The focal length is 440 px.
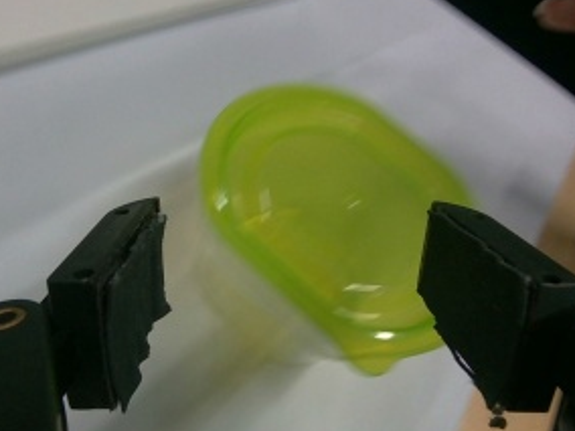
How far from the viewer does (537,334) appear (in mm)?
71

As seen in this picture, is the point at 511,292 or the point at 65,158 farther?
the point at 65,158

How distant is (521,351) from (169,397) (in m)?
0.114

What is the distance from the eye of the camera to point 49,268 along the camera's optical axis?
15.2cm

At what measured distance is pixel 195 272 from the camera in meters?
0.177

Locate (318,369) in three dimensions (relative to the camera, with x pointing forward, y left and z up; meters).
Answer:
(0.176, -0.012, -0.061)

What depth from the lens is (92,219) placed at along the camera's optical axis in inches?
6.70

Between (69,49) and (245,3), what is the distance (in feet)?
0.460

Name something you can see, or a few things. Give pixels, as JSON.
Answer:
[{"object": "green lidded container", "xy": [331, 217]}]

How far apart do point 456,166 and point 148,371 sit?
240 mm

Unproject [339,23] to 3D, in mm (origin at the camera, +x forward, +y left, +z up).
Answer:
(357, -41, 155)

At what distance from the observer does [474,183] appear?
303mm

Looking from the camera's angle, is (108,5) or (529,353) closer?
(529,353)

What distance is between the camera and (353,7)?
1.271 ft

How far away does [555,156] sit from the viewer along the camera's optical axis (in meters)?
0.376

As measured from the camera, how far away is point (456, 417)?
0.626ft

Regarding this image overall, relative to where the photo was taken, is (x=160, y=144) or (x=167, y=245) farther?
(x=160, y=144)

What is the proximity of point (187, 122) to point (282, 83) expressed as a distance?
0.080 metres
